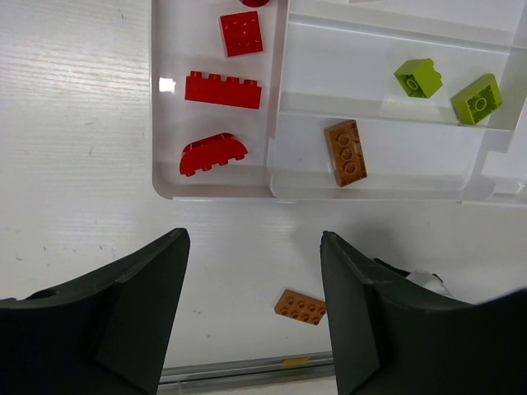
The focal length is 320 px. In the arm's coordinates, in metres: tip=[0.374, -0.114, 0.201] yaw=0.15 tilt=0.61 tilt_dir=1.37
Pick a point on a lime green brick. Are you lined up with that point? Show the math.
Lime green brick: pixel (417, 77)
Where the gripper would land if lowered straight down: (218, 166)
Gap right in the image ≈ 0.189 m
Gap up in the image ≈ 0.079 m
Image right, in the arm's axes = (cos(yaw), sin(yaw)) = (cos(0.15), sin(0.15)) = (0.989, 0.149)
Image up, in the arm's axes = (-sin(yaw), cos(yaw)) = (-0.149, 0.989)
Move = gap right × image right + gap up × image up = 0.189 × (0.989, 0.149) + 0.079 × (-0.149, 0.989) = (0.175, 0.106) m
Goal = tip + move = (0.374, -0.114) + (0.175, 0.106) = (0.549, -0.008) m
Distance to move = √(0.175² + 0.106²) = 0.205 m
Lined up (within 0.02 m)? 0.205 ≥ 0.02, so no
